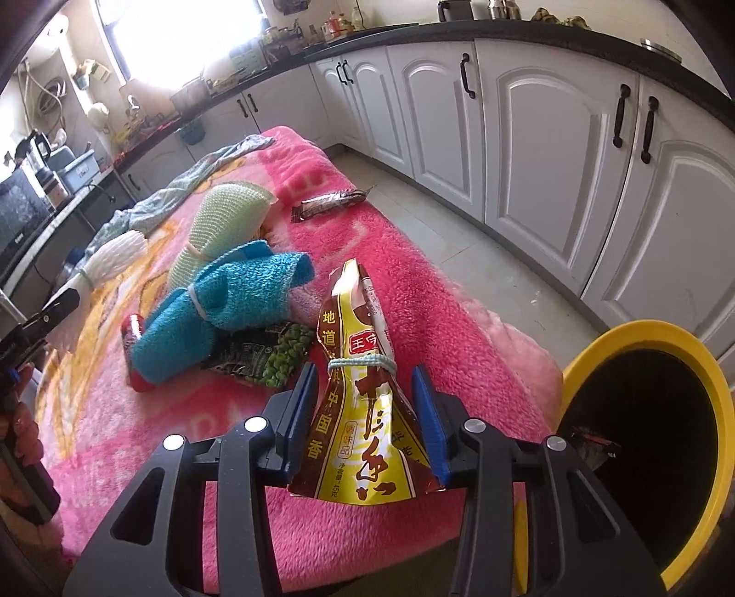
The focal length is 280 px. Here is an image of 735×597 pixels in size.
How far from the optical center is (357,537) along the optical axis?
0.325 feet

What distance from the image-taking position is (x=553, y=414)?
12.3cm

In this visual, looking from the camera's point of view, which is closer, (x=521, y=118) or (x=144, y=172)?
(x=521, y=118)

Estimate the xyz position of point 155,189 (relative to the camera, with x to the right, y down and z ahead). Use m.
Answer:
(-1.225, -0.657, 1.216)

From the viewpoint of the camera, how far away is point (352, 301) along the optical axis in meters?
0.13

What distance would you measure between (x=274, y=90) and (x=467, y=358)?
172.4 cm

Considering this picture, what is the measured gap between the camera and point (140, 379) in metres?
0.17

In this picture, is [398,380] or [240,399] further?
[240,399]

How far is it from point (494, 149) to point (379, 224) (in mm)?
607

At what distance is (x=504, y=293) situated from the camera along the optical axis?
0.80 meters

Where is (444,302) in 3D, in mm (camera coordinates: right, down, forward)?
(49, 0, 169)

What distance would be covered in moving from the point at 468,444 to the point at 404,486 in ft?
0.08

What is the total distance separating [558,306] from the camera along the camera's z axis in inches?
27.81

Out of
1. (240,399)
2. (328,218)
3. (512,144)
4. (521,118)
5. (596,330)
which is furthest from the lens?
(596,330)

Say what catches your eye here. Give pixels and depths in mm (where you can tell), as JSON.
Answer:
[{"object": "band", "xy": [196, 301]}, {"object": "yellow-rimmed round trash bin", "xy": [717, 413]}, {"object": "small red packet", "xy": [131, 331], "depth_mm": 202}, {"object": "brown candy-bar wrapper", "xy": [331, 202], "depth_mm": 254}, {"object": "white kitchen cabinets", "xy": [542, 133], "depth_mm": 438}, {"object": "dark green pea-snack wrapper", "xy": [271, 354], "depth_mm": 160}]

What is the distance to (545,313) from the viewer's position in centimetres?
71.2

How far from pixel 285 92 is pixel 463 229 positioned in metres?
1.27

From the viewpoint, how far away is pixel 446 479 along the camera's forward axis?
6.6 cm
